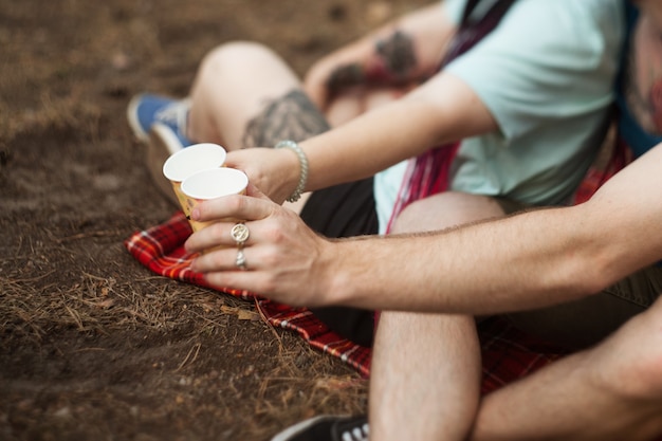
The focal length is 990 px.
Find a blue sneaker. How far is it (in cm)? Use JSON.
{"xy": [160, 114], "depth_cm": 175.3}
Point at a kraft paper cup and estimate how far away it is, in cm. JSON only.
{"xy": [191, 166], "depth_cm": 114.1}
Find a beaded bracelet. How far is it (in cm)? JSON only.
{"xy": [301, 164], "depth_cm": 125.6}
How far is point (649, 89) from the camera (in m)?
1.41
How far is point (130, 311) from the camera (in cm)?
126.9
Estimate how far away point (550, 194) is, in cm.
147.0
